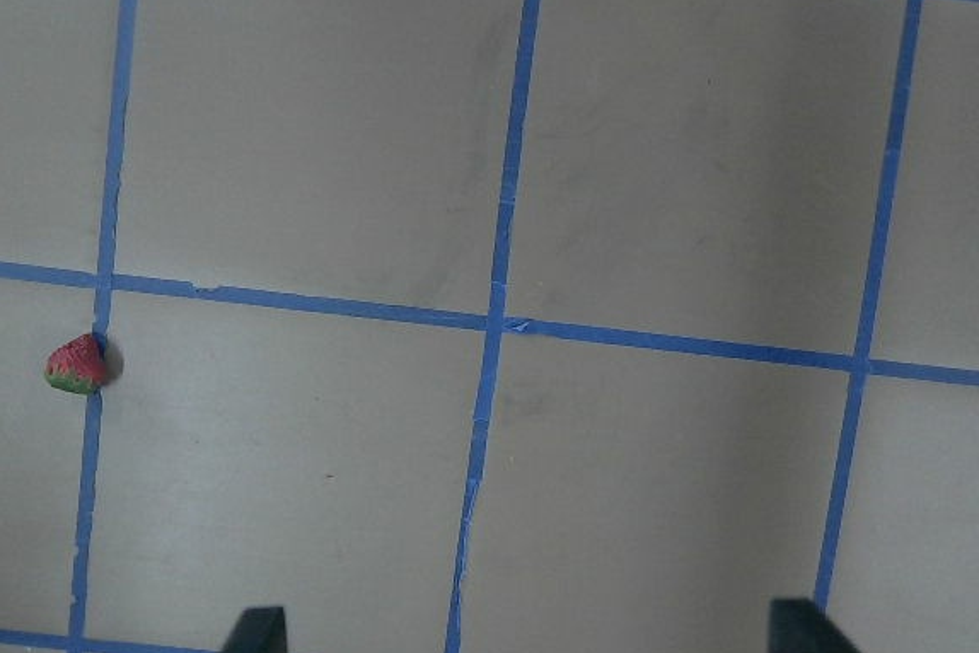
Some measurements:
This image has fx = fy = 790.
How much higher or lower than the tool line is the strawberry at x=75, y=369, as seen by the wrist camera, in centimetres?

up 0.7

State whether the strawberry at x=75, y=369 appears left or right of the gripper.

left

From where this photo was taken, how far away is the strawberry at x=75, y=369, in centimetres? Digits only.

46.6

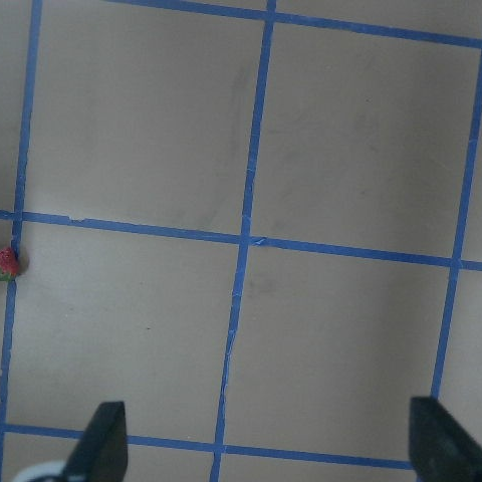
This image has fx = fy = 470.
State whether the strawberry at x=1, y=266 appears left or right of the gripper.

left

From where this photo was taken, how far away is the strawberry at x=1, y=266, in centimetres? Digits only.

47.4

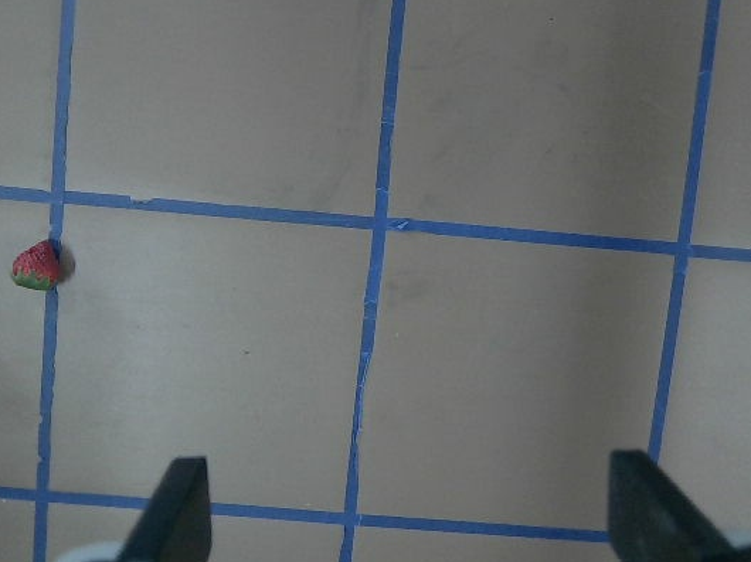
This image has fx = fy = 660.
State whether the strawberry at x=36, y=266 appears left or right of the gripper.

left

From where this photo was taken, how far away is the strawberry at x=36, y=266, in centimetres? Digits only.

47.0

